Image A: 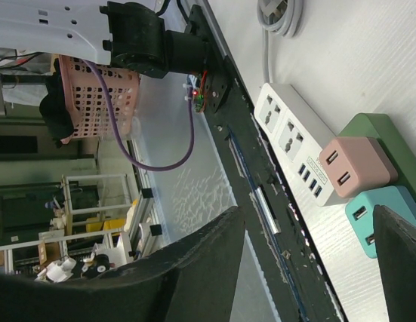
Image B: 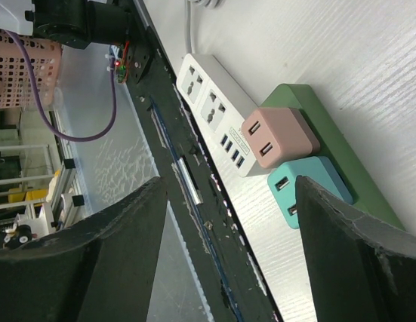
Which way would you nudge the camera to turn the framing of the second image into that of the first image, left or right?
Left.
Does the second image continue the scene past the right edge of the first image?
Yes.
